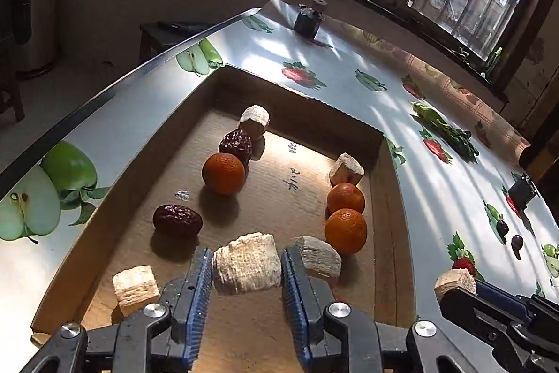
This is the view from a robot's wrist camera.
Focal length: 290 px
In image coordinates where y increases downward, which object has the bigger y value: the pale rough cut sugarcane chunk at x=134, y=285 or the wrinkled dark date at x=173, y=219?
Answer:
the pale rough cut sugarcane chunk
If the camera pans left, will the wrinkled dark date drift toward the middle of the frame?
Answer:
yes
